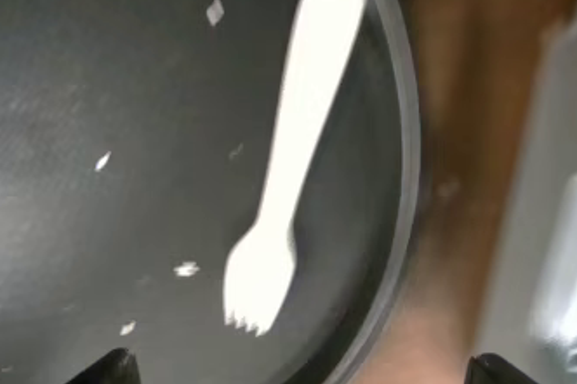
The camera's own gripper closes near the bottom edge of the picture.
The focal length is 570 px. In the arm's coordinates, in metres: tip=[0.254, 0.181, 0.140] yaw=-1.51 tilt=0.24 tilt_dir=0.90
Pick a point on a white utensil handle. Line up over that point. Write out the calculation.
White utensil handle: pixel (332, 0)
Going straight down, the gripper lands at: (367, 165)
Error right in the image: about -0.014 m
Error up in the image: about 0.065 m
Image right, in the arm's axes = (cos(yaw), sin(yaw)) = (cos(-1.51), sin(-1.51)) = (0.061, -0.998)
Image up, in the arm's axes = (-sin(yaw), cos(yaw)) = (0.998, 0.061)
Move = error right * image right + error up * image up = -0.014 * (0.061, -0.998) + 0.065 * (0.998, 0.061) = (0.064, 0.018) m
Goal = tip + move = (0.254, 0.181) + (0.064, 0.018) = (0.318, 0.199) m
Distance to move = sqrt(0.064^2 + 0.018^2) = 0.066 m
Lined up before the move (within 0.02 m)? 0.066 >= 0.02, so no
